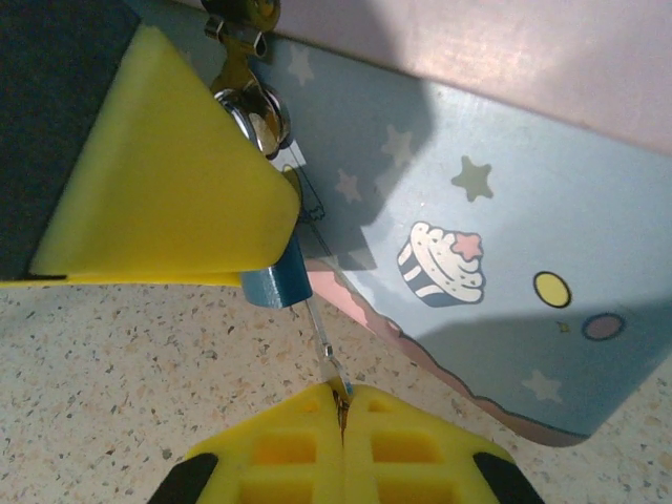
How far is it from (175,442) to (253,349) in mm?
42

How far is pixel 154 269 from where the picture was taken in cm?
6.1

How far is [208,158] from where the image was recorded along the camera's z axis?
61 mm

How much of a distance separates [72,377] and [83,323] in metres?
0.024

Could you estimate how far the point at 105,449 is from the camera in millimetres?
149

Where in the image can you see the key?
(322,338)

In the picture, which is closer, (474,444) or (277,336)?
(474,444)

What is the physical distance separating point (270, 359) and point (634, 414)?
11.8 centimetres

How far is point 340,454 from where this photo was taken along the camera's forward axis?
0.064 metres

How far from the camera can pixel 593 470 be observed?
115 millimetres

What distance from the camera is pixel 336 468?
0.198 ft

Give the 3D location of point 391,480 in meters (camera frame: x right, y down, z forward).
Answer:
(0.008, 0.032, 0.059)

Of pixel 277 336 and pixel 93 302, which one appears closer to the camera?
pixel 277 336

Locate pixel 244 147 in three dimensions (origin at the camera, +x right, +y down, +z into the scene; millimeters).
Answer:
(-15, -18, 66)

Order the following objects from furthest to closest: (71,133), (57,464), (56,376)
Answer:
(56,376), (57,464), (71,133)

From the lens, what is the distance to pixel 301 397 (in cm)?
8.4

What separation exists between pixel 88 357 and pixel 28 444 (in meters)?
0.036

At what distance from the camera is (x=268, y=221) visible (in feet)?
0.246
